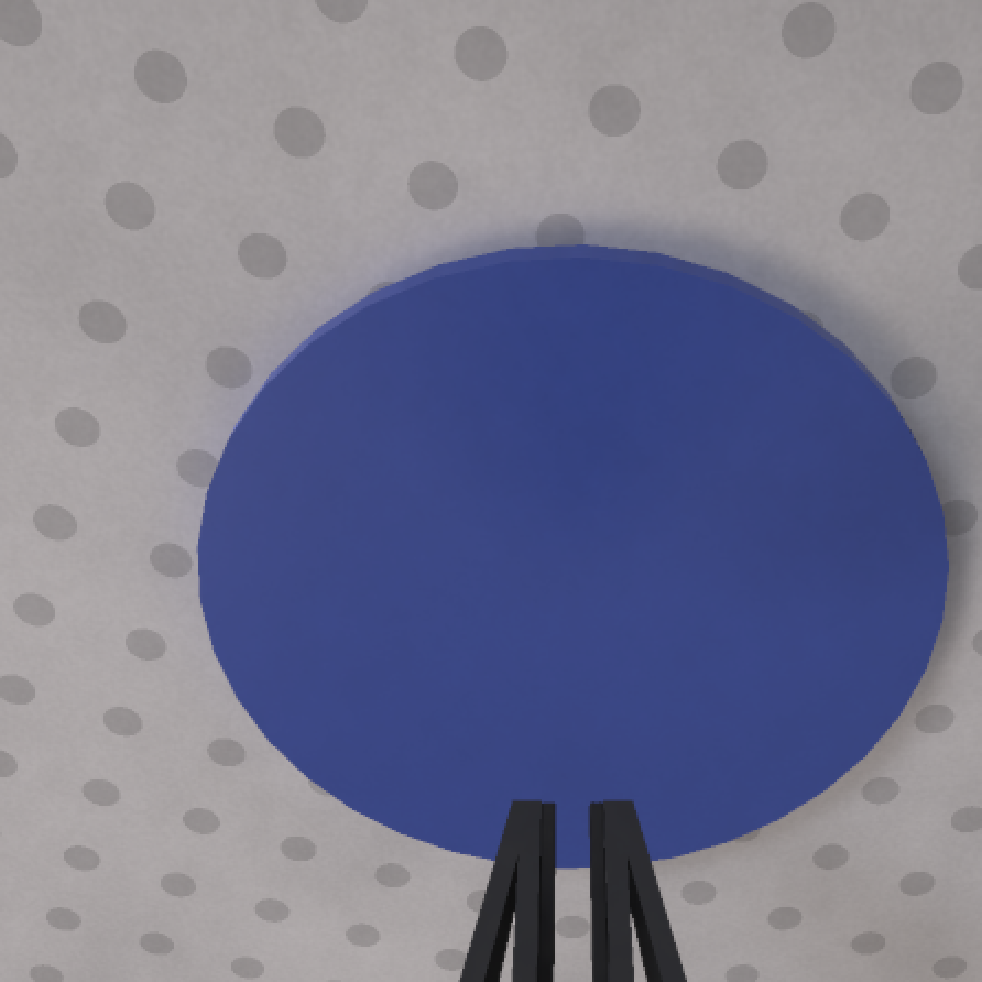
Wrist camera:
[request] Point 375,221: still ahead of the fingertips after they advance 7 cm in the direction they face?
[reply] no
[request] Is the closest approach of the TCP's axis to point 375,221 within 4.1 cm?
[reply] no
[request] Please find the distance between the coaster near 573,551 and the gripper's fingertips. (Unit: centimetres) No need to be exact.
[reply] 3 cm
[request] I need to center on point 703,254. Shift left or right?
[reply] right
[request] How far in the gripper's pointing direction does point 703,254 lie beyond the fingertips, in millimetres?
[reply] 35 mm
